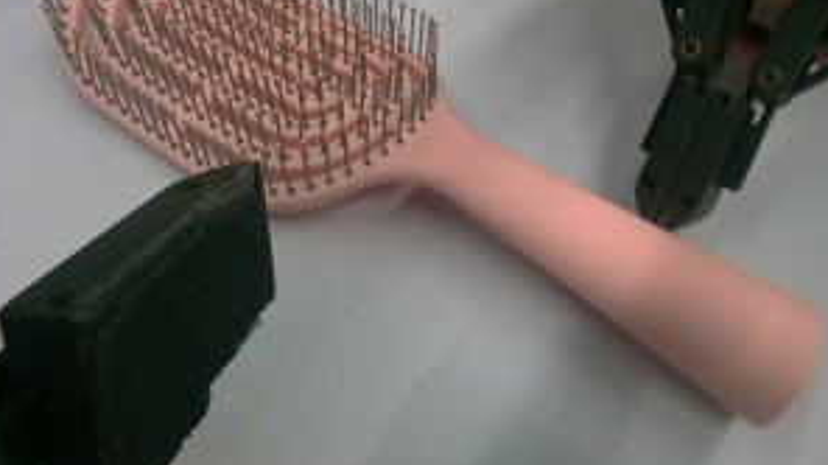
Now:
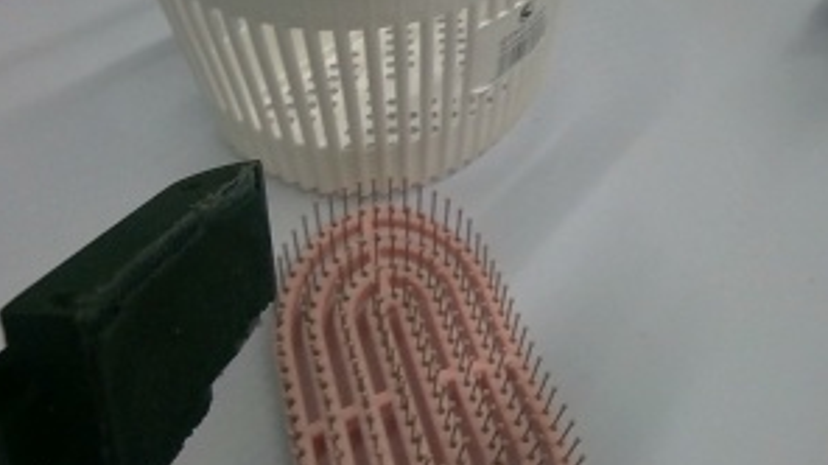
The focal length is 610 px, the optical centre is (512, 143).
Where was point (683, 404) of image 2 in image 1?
[554, 119]
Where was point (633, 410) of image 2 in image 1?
[504, 123]
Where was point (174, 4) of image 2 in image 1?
out of view
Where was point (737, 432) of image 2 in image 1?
[604, 140]
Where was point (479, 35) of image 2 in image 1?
out of view
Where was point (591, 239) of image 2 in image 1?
out of view
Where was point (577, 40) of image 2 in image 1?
out of view
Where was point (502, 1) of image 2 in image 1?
out of view
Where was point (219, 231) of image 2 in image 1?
on the gripper
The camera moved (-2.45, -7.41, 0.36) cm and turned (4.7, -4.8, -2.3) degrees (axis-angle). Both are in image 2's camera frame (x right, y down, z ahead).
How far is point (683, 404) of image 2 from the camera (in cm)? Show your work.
Same point in image 1: (554, 119)
Lens distortion: small
Corrected for the turn = (554, 119) rotated by (-4.7, 4.8, 2.3) degrees = (606, 172)
Parallax in y = 172 − 404 = -232 px
Pixels from centre = 172 − 143 = 29 px
Depth = (focal length × move down − pixels from centre × move ahead) / parallax = (610 × (-7.41) − 29 × 0.36) / (-232) = (-4520.1 − 10.44) / (-232) = -4530.54 / (-232) = 19.5 cm
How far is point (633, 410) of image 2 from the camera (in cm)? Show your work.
Same point in image 1: (504, 123)
Lens distortion: small
Corrected for the turn = (504, 123) rotated by (-4.7, 4.8, 2.3) degrees = (555, 174)
Parallax in y = 174 − 410 = -236 px
Pixels from centre = 174 − 143 = 31 px
Depth = (focal length × move down − pixels from centre × move ahead) / parallax = (610 × (-7.41) − 31 × 0.36) / (-236) = (-4520.1 − 11.16) / (-236) = -4531.26 / (-236) = 19.2 cm
